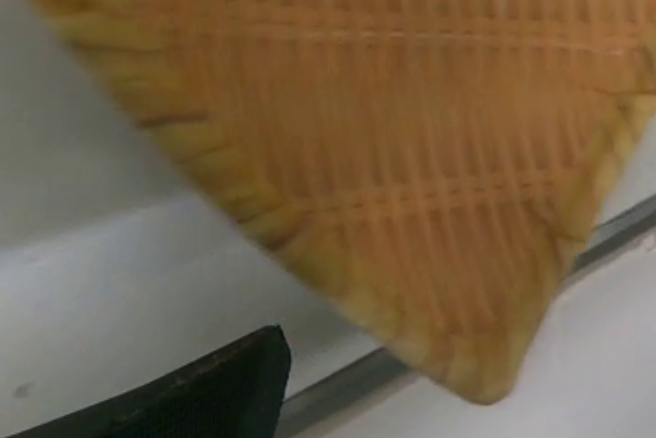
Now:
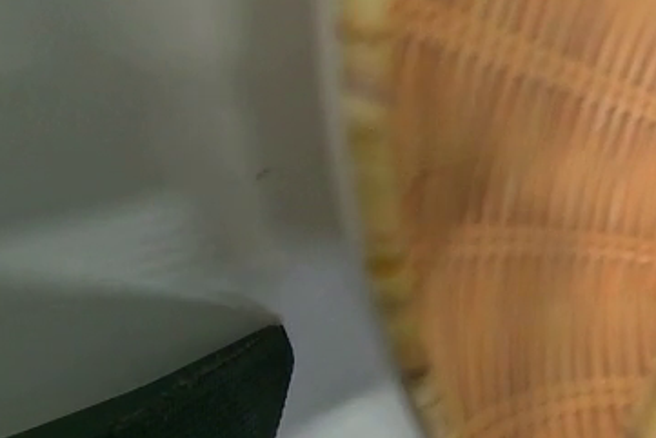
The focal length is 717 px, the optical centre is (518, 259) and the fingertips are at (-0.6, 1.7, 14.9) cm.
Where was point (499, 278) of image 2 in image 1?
[338, 67]
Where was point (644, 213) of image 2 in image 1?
out of view
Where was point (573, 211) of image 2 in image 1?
out of view
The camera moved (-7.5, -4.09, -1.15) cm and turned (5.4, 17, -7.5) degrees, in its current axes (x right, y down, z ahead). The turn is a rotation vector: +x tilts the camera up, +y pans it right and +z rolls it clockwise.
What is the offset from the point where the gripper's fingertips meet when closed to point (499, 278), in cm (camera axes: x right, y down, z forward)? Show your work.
Match in image 1: (338, 67)
Lens distortion: small
Corrected for the turn = (338, 67) rotated by (-5.4, -17, 7.5) degrees = (121, 80)
Disparity in x = 121 - 499 = -378 px
Pixels from centre = 121 - 518 = -397 px
Depth = (focal length * move right - pixels from centre * move ahead) / disparity = (717 * (-7.5) - (-397) * (-1.15)) / (-378) = (-5377.5 - 456.55) / (-378) = -5834.05 / (-378) = 15.4 cm
Right of the camera = (x - centre x) * depth / focal length = (499 - 518) * 15.4 / 717 = -0.4 cm
Down from the camera = (y - centre y) * depth / focal length = (278 - 259) * 15.4 / 717 = 0.4 cm
Offset = (right, down, depth) - fingertips = (-0.4, 0.4, 15.4) - (-0.6, 1.7, 14.9) = (0.2, -1.3, 0.5) cm
Is that point where the fingertips would close? maybe
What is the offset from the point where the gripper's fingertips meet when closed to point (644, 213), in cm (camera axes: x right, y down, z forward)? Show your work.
Match in image 1: out of view, so can't triangulate
Depth by eye ≈ 19.6 cm
Right of the camera = (x - centre x) * depth / focal length = (644 - 518) * 19.6 / 717 = 3.4 cm
Down from the camera = (y - centre y) * depth / focal length = (213 - 259) * 19.6 / 717 = -1.3 cm
Offset = (right, down, depth) - fingertips = (3.4, -1.3, 19.6) - (-0.6, 1.7, 14.9) = (4.0, -3.0, 4.7) cm
Is that point where the fingertips would close? no
